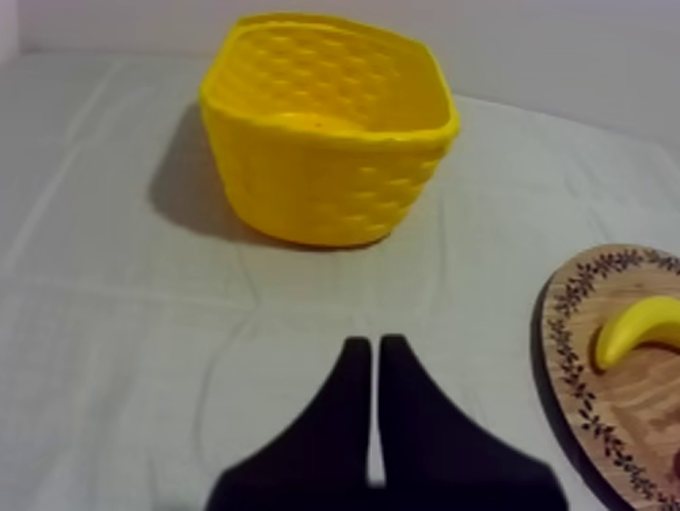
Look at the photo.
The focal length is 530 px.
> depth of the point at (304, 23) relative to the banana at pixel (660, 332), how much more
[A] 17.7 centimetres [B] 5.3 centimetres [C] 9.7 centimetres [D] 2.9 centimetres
C
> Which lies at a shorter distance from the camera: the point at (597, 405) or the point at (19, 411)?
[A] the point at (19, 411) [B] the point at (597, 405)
A
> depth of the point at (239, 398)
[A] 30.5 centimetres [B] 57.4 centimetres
A
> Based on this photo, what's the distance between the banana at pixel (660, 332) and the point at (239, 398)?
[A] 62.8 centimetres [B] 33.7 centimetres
B
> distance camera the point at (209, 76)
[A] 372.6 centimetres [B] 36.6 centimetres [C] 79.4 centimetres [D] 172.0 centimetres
B
